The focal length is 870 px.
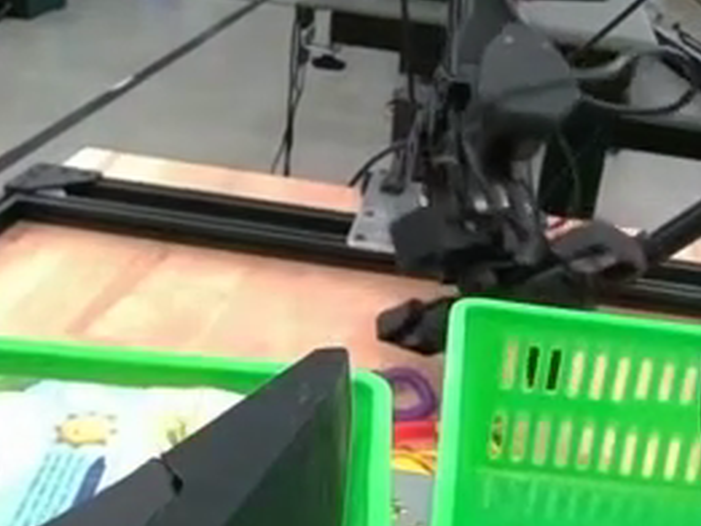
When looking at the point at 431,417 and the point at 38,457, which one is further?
the point at 431,417

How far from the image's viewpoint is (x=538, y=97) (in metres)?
0.52

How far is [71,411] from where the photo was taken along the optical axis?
205mm

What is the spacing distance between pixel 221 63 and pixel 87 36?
0.74 meters

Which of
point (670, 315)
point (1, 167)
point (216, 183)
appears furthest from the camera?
point (1, 167)

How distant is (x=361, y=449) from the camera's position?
20.8cm

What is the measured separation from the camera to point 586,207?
1.10 meters

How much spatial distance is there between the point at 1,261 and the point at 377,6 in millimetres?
588

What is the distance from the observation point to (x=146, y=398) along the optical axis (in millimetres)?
211

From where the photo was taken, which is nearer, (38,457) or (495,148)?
(38,457)

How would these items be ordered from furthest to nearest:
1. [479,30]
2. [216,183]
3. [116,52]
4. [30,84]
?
[116,52]
[30,84]
[216,183]
[479,30]

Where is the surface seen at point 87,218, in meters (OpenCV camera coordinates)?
(-0.217, -0.038, 0.755)

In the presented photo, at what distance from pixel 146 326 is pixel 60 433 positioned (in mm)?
438

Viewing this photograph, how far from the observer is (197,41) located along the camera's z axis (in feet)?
15.19

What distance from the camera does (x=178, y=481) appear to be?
0.07 m

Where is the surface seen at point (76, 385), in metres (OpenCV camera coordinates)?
(-0.063, 0.028, 0.213)

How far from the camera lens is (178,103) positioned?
12.148ft

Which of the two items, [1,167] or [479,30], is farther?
[1,167]

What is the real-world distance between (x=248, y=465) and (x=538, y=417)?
20.7 cm

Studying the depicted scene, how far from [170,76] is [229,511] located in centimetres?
413.1

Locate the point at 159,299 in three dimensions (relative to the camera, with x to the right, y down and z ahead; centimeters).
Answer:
(-13.8, 2.6, 66.4)

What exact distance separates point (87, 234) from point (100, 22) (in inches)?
169.61

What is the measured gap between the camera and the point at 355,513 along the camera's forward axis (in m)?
0.19
